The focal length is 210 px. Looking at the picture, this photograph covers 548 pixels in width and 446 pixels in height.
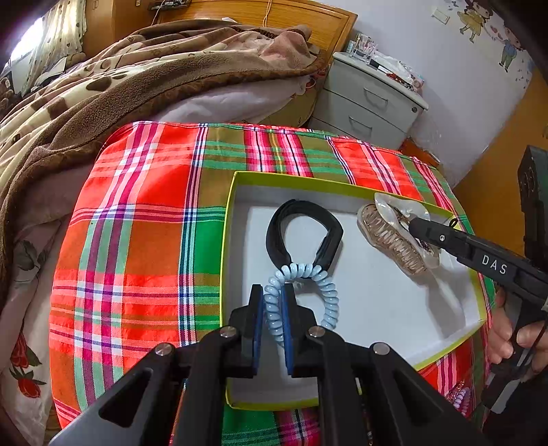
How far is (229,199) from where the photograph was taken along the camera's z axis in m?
0.13

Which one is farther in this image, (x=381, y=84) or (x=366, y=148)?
(x=381, y=84)

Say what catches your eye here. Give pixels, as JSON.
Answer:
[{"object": "black band", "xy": [305, 233]}, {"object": "pale blue spiral hair tie", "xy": [322, 292]}]

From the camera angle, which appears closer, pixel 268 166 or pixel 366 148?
pixel 268 166

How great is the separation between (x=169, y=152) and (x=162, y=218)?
77 millimetres

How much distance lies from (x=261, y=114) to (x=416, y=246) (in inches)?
18.99

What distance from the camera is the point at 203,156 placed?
0.608ft

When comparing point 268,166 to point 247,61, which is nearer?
point 268,166

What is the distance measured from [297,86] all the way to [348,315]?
630mm

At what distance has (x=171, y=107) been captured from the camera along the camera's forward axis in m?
0.28

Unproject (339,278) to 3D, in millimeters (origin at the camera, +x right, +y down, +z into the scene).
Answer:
(53, 33, 155)

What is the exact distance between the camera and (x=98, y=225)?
0.417ft

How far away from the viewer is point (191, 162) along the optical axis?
0.18m

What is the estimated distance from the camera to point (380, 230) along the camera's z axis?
6.52 inches

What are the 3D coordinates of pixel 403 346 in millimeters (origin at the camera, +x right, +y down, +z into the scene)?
(112, 93, 134)

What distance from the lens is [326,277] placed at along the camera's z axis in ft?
0.45

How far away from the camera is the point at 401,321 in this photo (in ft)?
0.48

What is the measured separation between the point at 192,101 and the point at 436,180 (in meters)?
0.47
